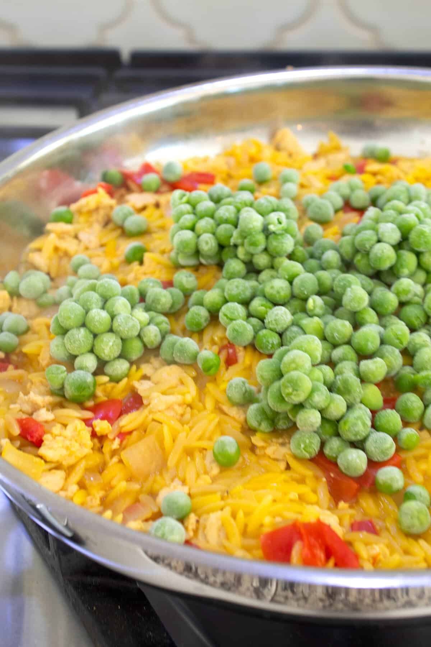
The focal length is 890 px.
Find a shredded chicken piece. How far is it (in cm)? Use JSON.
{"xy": [66, 443], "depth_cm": 24.6}
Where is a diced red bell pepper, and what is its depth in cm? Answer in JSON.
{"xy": [311, 545], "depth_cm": 22.1}
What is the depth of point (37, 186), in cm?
32.0
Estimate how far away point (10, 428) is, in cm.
25.1
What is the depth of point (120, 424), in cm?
25.3
